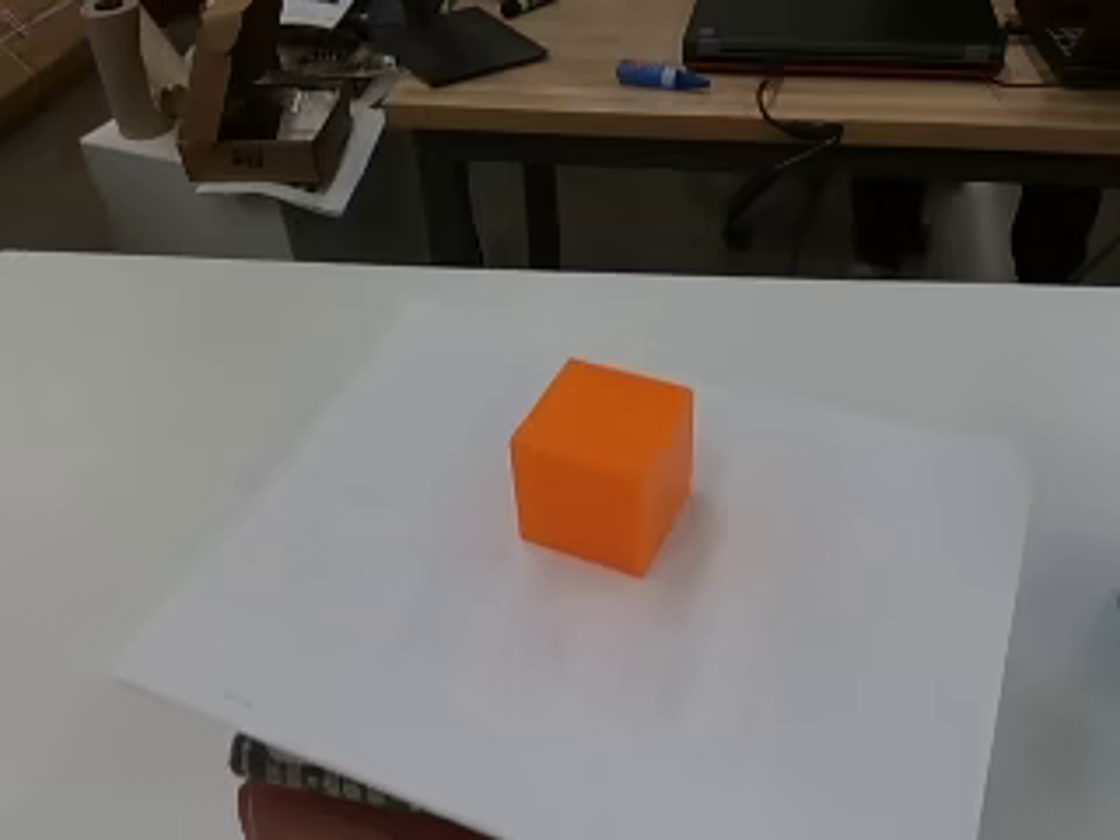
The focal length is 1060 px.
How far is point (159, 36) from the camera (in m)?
1.593
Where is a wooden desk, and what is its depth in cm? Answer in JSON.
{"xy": [579, 96], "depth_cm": 125.5}
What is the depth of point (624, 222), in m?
2.499
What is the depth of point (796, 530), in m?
0.386
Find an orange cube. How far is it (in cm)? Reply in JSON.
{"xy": [600, 463], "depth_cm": 35.1}
